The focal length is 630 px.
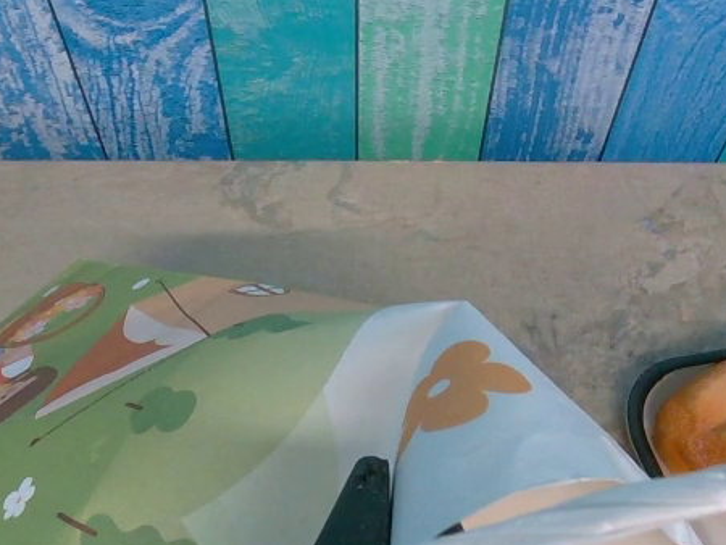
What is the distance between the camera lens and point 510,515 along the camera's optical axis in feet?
0.245

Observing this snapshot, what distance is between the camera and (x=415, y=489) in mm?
79

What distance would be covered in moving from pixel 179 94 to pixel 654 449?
373 millimetres

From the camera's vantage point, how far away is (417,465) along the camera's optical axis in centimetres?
8.5

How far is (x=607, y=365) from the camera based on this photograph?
0.355 m

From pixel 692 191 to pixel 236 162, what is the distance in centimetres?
33.2

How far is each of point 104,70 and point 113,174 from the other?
0.234 ft

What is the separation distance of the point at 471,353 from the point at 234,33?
0.355 metres

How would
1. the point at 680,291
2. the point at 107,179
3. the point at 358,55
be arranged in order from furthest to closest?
the point at 107,179 → the point at 358,55 → the point at 680,291

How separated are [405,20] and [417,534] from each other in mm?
386

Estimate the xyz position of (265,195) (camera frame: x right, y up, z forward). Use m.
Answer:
(-0.067, 0.053, 0.441)

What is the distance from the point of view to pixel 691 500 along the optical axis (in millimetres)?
72

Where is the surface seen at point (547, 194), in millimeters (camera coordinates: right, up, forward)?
(132, 56, 443)

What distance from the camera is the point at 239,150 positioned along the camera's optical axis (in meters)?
0.480

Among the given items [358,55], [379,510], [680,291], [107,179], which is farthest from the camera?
[107,179]

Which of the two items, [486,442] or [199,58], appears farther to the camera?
[199,58]

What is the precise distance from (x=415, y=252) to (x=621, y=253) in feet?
0.448

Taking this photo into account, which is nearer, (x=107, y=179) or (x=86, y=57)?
(x=86, y=57)

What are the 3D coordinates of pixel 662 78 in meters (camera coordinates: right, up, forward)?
(0.210, 0.137, 0.432)

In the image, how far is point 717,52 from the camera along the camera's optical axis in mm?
415

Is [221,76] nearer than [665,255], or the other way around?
[665,255]

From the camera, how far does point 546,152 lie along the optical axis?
1.576 ft

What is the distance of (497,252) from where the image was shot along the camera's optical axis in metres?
0.409
